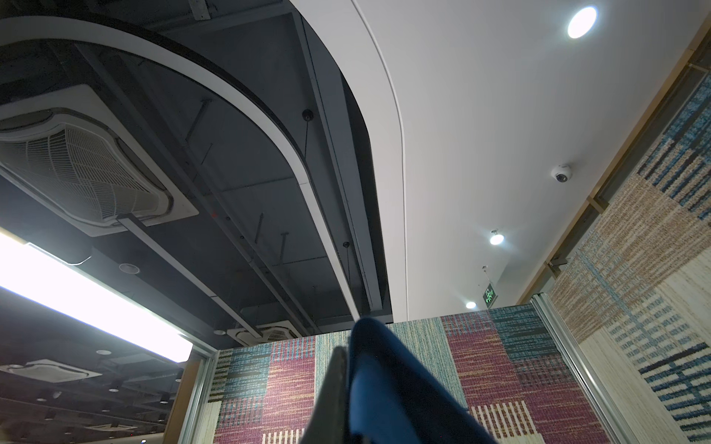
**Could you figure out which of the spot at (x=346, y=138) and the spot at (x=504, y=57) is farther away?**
the spot at (x=346, y=138)

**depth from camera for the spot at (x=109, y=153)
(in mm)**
1605 mm

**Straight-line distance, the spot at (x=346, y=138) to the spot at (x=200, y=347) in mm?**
1735 mm

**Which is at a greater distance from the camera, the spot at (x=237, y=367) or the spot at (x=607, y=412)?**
the spot at (x=237, y=367)

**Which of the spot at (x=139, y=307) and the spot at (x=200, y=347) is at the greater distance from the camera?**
the spot at (x=200, y=347)

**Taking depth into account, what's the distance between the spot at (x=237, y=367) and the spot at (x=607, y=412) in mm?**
950 mm

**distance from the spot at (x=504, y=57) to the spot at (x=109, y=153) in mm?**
2417 mm

